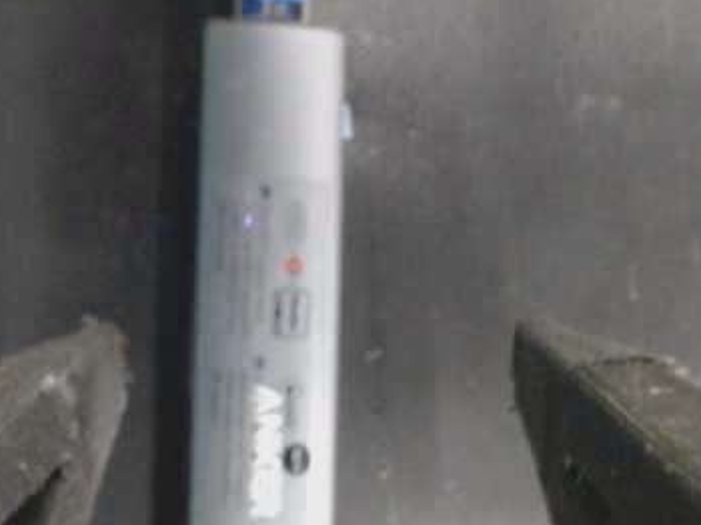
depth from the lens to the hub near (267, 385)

18.0 centimeters

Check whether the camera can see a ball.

no

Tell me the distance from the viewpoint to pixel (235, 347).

18.0 centimeters

